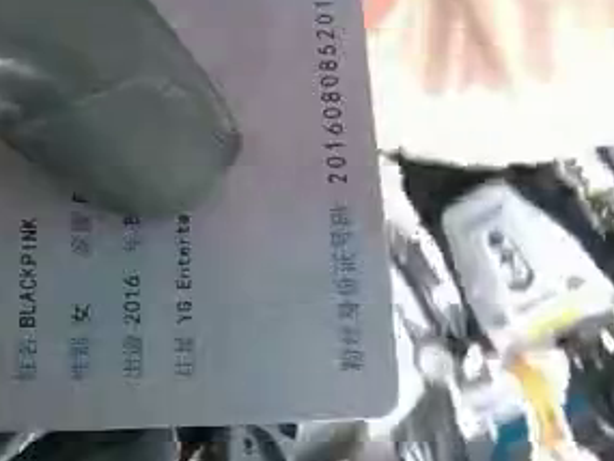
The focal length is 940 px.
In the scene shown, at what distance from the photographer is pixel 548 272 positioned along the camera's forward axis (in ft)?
5.460

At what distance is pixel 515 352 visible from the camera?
5.601 ft

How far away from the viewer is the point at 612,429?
5.994ft

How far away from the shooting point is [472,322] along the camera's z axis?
1.704m

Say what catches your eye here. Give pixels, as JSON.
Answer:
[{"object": "white ID card", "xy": [261, 182]}]

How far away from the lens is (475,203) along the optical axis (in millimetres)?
1683
